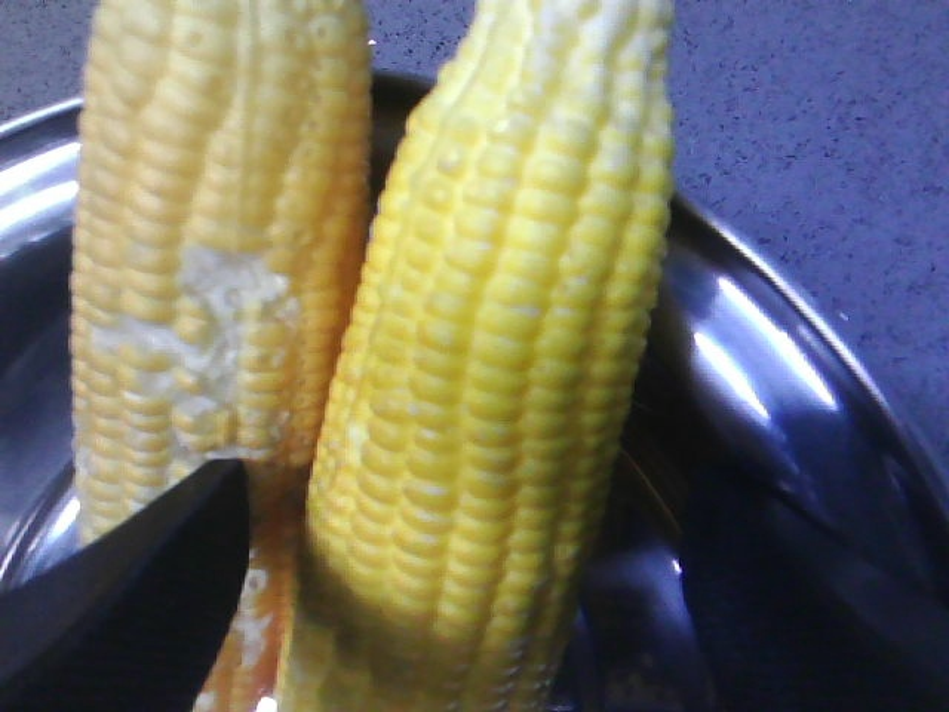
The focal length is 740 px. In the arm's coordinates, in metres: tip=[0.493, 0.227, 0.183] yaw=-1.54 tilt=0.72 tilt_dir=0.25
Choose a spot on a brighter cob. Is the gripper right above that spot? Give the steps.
Brighter cob: at (506, 371)
Spot straight below the gripper: (477, 516)
Gap right in the picture ~ 0.008 m
Gap up in the picture ~ 0.016 m
Picture right, in the arm's axes = (cos(yaw), sin(yaw)) = (cos(-1.54), sin(-1.54)) = (0.031, -1.000)
Picture up, in the arm's axes = (-sin(yaw), cos(yaw)) = (1.000, 0.031)
Move = gap right * picture right + gap up * picture up = 0.008 * (0.031, -1.000) + 0.016 * (1.000, 0.031) = (0.016, -0.008) m
Target = tip + move = (0.493, 0.227) + (0.016, -0.008) = (0.509, 0.219) m
Distance to move = sqrt(0.016**2 + (-0.008)**2) = 0.018 m
Lined up (within 0.02 m)? 0.018 < 0.02, so yes
